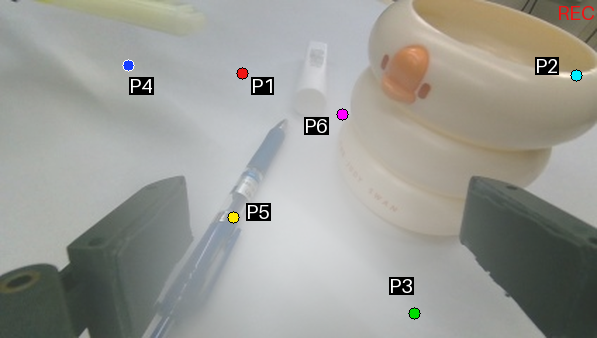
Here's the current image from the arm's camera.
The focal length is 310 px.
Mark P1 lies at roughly 10 inches from the camera.
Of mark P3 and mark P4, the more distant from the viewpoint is mark P4.
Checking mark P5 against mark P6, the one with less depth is mark P5.
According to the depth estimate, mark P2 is 4 inches from the camera.
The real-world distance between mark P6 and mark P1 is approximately 4 inches.
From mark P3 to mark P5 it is 4 inches.
